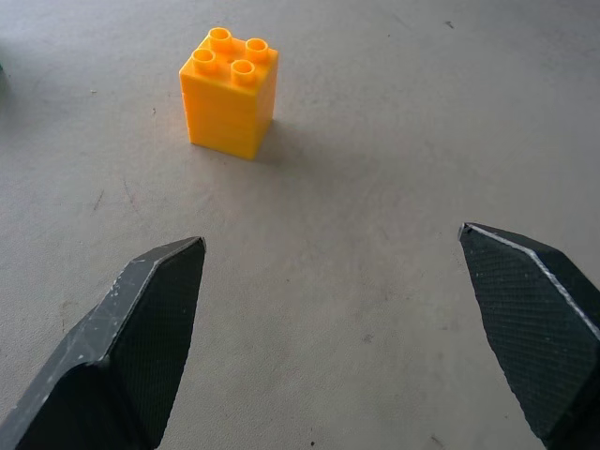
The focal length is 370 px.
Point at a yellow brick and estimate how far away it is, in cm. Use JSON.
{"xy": [228, 77], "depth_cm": 14.0}
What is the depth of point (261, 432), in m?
0.107
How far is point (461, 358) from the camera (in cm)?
12.7
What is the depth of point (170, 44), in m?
0.201
